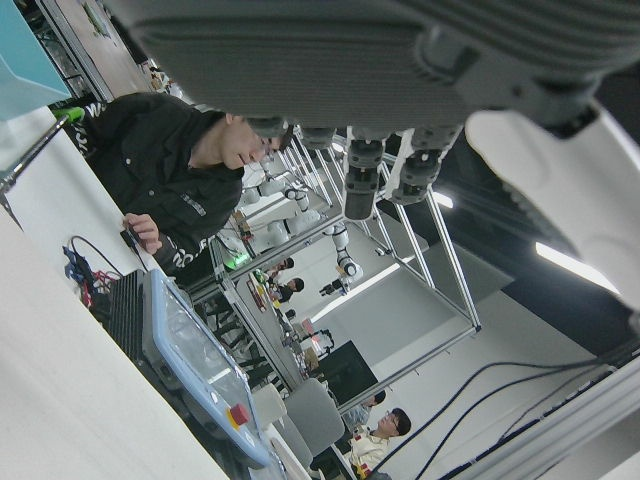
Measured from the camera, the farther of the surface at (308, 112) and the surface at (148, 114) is the surface at (148, 114).
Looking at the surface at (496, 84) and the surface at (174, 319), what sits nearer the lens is the surface at (496, 84).
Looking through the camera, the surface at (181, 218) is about 52 inches away.
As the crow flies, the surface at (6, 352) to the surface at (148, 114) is 40 inches.
